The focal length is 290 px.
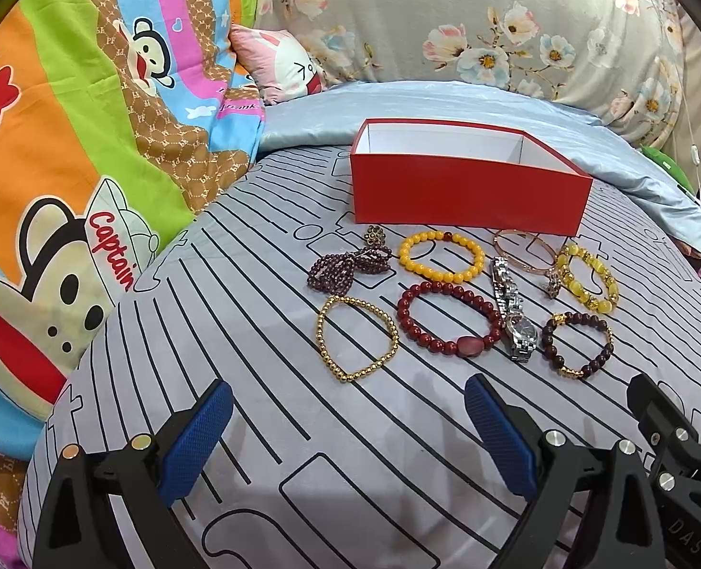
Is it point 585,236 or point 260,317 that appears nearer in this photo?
point 260,317

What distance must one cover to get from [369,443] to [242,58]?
108.2 cm

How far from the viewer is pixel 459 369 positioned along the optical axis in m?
0.149

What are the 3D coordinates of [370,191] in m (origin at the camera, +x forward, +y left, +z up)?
(0.240, -0.017, 0.079)

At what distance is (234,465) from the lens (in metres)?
0.115

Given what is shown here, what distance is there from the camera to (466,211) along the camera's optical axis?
0.782 feet

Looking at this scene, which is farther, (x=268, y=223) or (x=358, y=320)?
(x=268, y=223)

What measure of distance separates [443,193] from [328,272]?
11.8 centimetres

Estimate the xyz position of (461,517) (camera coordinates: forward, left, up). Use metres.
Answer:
(0.090, -0.048, -0.099)

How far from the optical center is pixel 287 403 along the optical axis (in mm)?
141

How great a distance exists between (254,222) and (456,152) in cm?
28.5

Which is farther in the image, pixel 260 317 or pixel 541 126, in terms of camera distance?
pixel 541 126

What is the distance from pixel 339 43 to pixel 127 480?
1.320 m

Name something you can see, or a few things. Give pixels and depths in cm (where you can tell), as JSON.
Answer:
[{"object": "dark purple bead strand", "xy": [346, 268]}, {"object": "orange bead bracelet", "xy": [441, 256]}, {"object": "red bead bracelet", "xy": [448, 322]}, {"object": "gold bead bracelet", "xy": [355, 339]}, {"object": "open red box", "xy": [465, 194], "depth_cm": 22.7}, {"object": "silver watch", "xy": [513, 313], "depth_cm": 16.9}]

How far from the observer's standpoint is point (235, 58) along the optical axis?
68.8 cm

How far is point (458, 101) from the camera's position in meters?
0.712

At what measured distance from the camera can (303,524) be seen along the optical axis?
94 millimetres

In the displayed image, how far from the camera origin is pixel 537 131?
1.537ft
